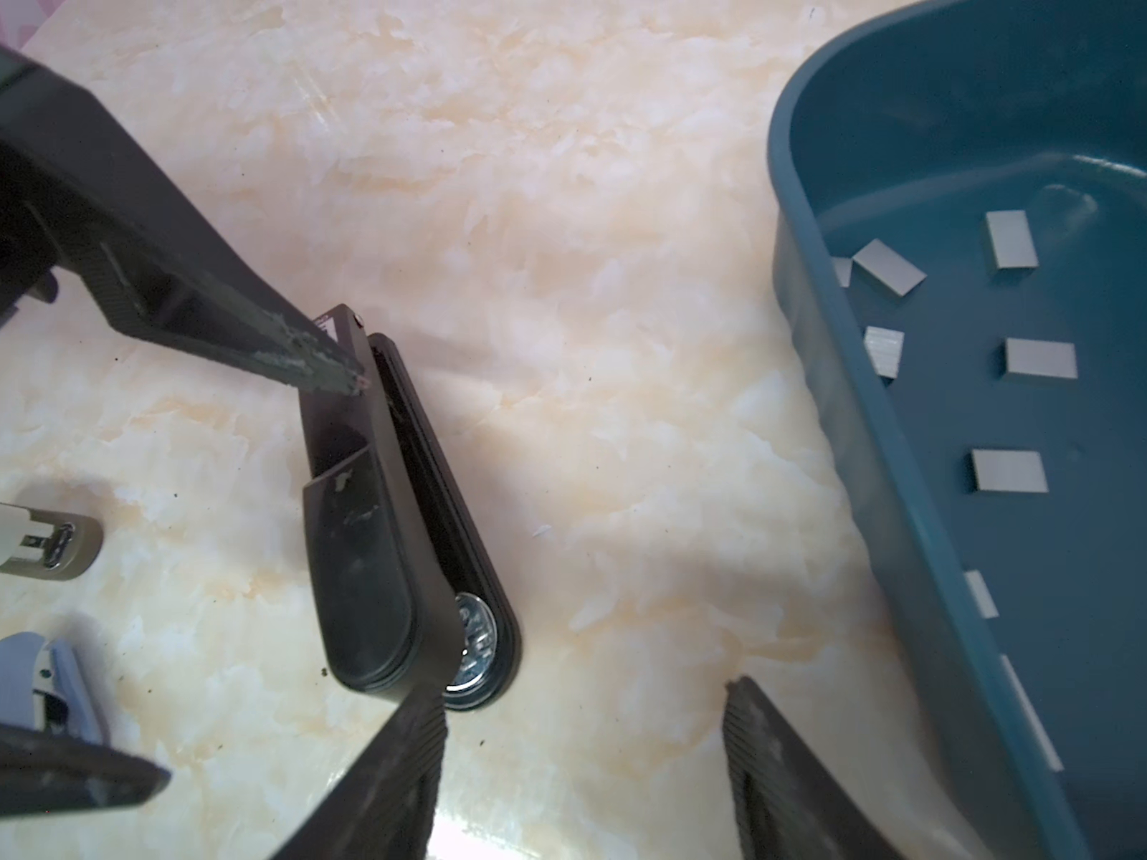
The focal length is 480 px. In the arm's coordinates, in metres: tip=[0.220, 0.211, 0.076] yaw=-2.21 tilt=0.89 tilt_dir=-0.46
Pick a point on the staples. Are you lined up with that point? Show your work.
Staples: pixel (1009, 471)
Spot straight below the gripper: (621, 683)
Gap right in the image ~ 0.124 m
Gap up in the image ~ 0.057 m
Image right, in the arm's axes = (cos(yaw), sin(yaw)) = (cos(-2.21), sin(-2.21)) = (-0.597, -0.803)
Image up, in the arm's axes = (-sin(yaw), cos(yaw)) = (0.803, -0.597)
Move = gap right * image right + gap up * image up = 0.124 * (-0.597, -0.803) + 0.057 * (0.803, -0.597) = (-0.028, -0.134) m
Goal = tip + move = (0.220, 0.211) + (-0.028, -0.134) = (0.192, 0.077) m
Distance to move = sqrt((-0.028)**2 + (-0.134)**2) = 0.137 m
Lined up (within 0.02 m)? 0.137 >= 0.02, so no
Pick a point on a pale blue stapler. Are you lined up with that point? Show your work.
Pale blue stapler: pixel (16, 686)
Spot straight below the gripper: (621, 683)
Gap right in the image ~ -0.217 m
Gap up in the image ~ 0.000 m
Image right, in the arm's axes = (cos(yaw), sin(yaw)) = (cos(-2.21), sin(-2.21)) = (-0.597, -0.803)
Image up, in the arm's axes = (-sin(yaw), cos(yaw)) = (0.803, -0.597)
Move = gap right * image right + gap up * image up = -0.217 * (-0.597, -0.803) + 0.000 * (0.803, -0.597) = (0.130, 0.174) m
Goal = tip + move = (0.220, 0.211) + (0.130, 0.174) = (0.350, 0.385) m
Distance to move = sqrt(0.130**2 + 0.174**2) = 0.217 m
Lined up (within 0.02 m)? 0.217 >= 0.02, so no
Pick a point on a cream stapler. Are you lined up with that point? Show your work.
Cream stapler: pixel (8, 539)
Spot straight below the gripper: (621, 683)
Gap right in the image ~ -0.237 m
Gap up in the image ~ 0.048 m
Image right, in the arm's axes = (cos(yaw), sin(yaw)) = (cos(-2.21), sin(-2.21)) = (-0.597, -0.803)
Image up, in the arm's axes = (-sin(yaw), cos(yaw)) = (0.803, -0.597)
Move = gap right * image right + gap up * image up = -0.237 * (-0.597, -0.803) + 0.048 * (0.803, -0.597) = (0.180, 0.162) m
Goal = tip + move = (0.220, 0.211) + (0.180, 0.162) = (0.400, 0.373) m
Distance to move = sqrt(0.180**2 + 0.162**2) = 0.242 m
Lined up (within 0.02 m)? 0.242 >= 0.02, so no
